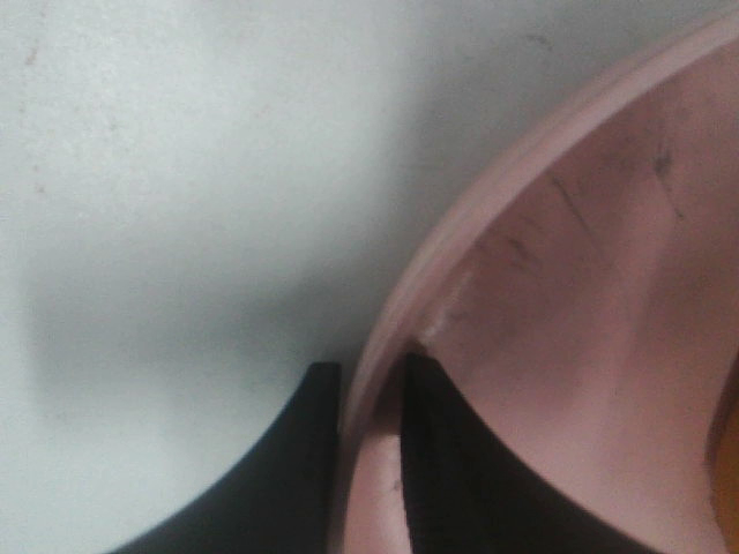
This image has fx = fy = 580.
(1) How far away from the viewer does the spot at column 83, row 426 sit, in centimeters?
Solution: 11.8 centimeters
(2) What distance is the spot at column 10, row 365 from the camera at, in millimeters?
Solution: 111 millimeters
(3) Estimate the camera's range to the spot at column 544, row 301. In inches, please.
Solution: 4.3 inches
